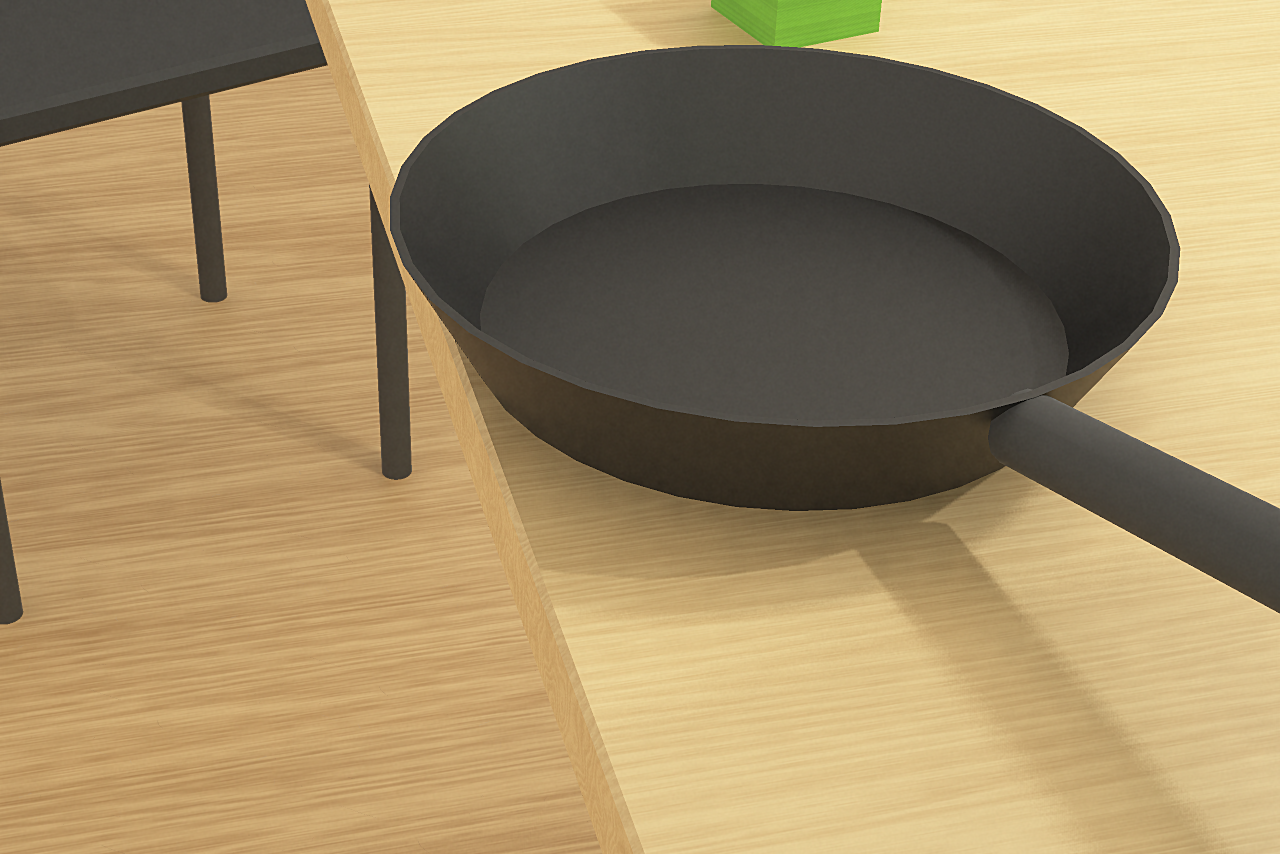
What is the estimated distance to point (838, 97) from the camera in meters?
0.733

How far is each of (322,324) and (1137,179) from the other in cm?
157.5

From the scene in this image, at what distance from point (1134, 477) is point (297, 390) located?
1.607 m

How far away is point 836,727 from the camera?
511 mm

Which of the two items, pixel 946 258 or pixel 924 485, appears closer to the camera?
pixel 924 485

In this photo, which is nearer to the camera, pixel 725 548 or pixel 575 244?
pixel 725 548

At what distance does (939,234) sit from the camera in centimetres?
71.1

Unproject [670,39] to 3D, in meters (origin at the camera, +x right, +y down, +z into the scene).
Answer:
(0.012, -0.158, 0.848)

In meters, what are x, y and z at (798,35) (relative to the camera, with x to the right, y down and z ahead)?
(0.064, -0.158, 0.843)

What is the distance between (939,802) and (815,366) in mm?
184

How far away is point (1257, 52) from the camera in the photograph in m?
0.858

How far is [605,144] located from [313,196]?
5.617ft

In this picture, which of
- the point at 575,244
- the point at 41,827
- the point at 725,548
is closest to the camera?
the point at 725,548

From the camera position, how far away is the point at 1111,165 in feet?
2.208

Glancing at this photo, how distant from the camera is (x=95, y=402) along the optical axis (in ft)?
6.644

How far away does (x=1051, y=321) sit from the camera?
66.6 cm

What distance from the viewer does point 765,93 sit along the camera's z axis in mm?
735
